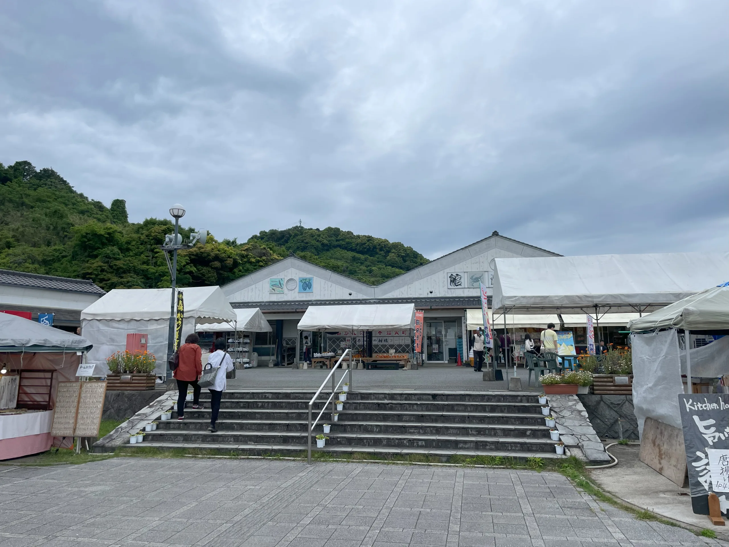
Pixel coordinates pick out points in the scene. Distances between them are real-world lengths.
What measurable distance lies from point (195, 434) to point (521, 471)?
5245mm

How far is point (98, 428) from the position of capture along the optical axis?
7758 millimetres

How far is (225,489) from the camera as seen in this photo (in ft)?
18.7

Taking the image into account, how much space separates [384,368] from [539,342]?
6.61 meters

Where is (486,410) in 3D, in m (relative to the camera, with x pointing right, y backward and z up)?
(2.09, -8.23, -2.35)

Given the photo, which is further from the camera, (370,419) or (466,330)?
(466,330)

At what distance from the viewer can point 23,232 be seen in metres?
37.5

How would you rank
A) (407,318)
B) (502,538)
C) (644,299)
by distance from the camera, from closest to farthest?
(502,538), (644,299), (407,318)

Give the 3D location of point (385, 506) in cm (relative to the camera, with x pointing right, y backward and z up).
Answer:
(22, -497, -242)

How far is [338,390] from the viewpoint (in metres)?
9.22

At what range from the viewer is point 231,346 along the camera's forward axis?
914 inches

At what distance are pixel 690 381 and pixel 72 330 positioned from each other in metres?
28.4

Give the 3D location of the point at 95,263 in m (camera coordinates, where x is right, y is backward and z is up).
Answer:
(-19.66, -34.97, 0.70)

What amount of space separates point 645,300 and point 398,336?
43.1ft

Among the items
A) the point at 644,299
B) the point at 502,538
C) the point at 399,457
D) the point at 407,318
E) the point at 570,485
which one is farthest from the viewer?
the point at 407,318

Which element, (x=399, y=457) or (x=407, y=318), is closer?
(x=399, y=457)

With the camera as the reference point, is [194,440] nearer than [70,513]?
No

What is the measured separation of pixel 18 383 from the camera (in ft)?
26.3

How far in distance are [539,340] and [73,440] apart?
1775 centimetres

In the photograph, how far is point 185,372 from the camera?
829cm

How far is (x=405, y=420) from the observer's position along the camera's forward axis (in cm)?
810

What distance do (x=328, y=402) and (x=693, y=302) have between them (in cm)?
552

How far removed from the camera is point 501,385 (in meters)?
10.7
